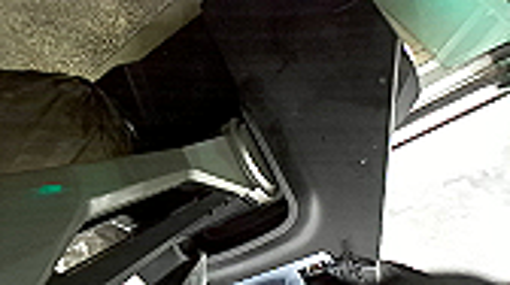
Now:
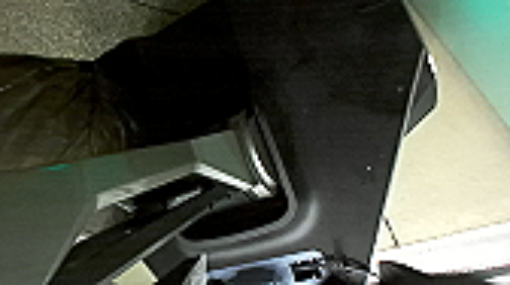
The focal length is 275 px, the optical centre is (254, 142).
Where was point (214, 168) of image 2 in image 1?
[209, 174]
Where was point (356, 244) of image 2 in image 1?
[362, 240]
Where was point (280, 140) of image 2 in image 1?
[273, 145]
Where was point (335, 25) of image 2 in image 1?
[312, 29]
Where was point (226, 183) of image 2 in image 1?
[223, 189]
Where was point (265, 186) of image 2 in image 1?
[263, 190]
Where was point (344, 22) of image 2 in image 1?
[320, 25]
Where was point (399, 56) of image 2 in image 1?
[376, 49]
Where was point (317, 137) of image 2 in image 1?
[309, 137]
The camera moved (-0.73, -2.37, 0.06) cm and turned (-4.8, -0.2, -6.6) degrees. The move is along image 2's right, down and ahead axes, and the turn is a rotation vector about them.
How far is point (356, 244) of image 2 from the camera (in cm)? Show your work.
Same point in image 1: (362, 240)
Lens distortion: small
With the camera's turn undone = (362, 240) rotated by (4.8, 0.2, 6.6) degrees = (350, 226)
Shift in y = 226 - 244 = -18 px
Pixels from centre = 226 - 142 = 84 px
Depth = (focal length × move down - pixels from centre × move ahead) / shift = (275 × (-2.37) - 84 × 0.06) / (-18) = (-651.75 - 5.04) / (-18) = -656.79 / (-18) = 36.5 cm
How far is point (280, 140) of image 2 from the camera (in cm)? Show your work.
Same point in image 1: (273, 145)
Lens distortion: small
With the camera's turn undone = (273, 145) rotated by (4.8, 0.2, 6.6) degrees = (275, 124)
Shift in y = 124 - 140 = -16 px
Pixels from centre = 124 - 142 = -18 px
Depth = (focal length × move down - pixels from centre × move ahead) / shift = (275 × (-2.37) - (-18) × 0.06) / (-16) = (-651.75 - (-1.08)) / (-16) = -650.67 / (-16) = 40.7 cm
